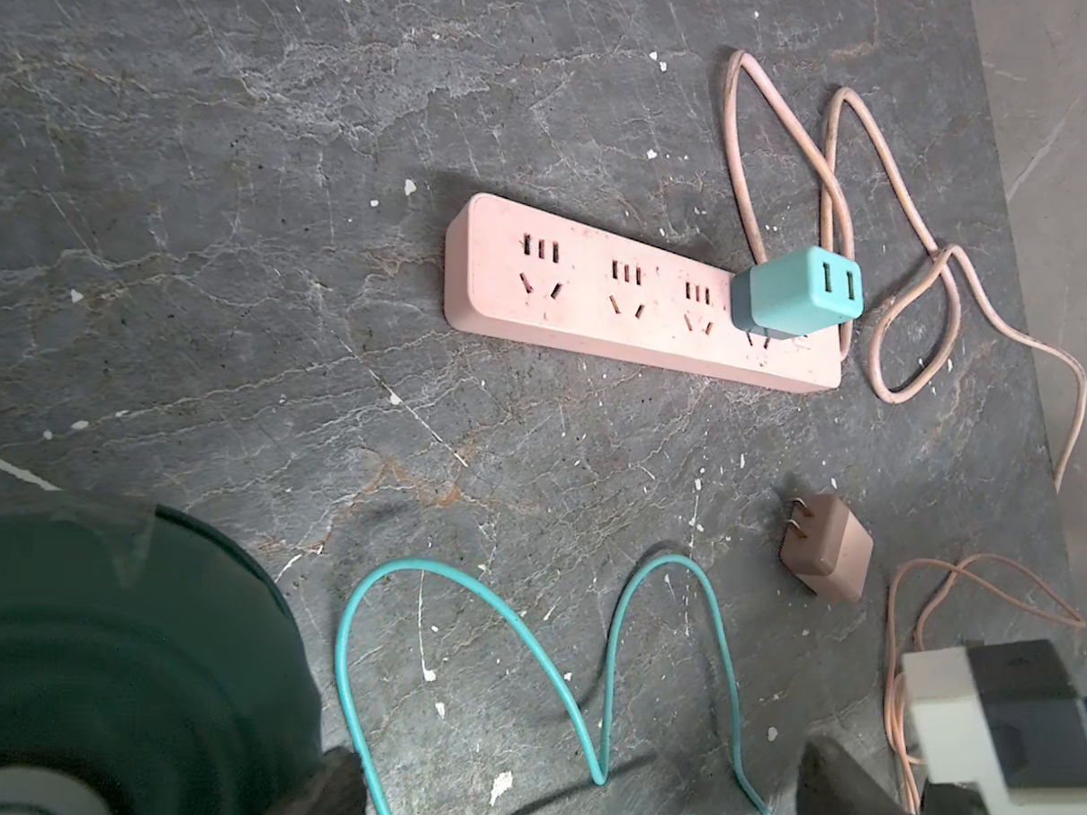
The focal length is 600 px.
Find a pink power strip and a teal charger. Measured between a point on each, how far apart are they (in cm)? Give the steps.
Pink power strip: at (555, 282), depth ≈ 23.3 cm
Teal charger: at (801, 294), depth ≈ 25.8 cm
Gap in the image plane ≈ 10.4 cm
Depth gap = 25.8 - 23.3 = 2.5 cm
Total distance = √(gap in the image plane² + depth gap²) = √(10.4² + 2.5²) = 10.7 cm
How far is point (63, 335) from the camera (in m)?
0.168
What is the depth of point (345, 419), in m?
0.210
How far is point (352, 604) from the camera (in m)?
0.203
